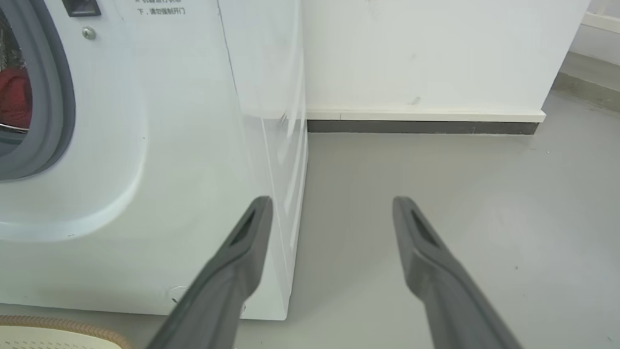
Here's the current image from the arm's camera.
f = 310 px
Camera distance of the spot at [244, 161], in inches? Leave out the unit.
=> 10.7
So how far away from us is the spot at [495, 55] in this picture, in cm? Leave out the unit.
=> 74.5
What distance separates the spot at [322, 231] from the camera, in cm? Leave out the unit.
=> 66.6
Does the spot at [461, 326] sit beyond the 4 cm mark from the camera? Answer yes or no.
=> yes
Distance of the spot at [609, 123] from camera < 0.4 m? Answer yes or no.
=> no
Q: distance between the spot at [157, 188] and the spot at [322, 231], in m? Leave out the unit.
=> 0.420
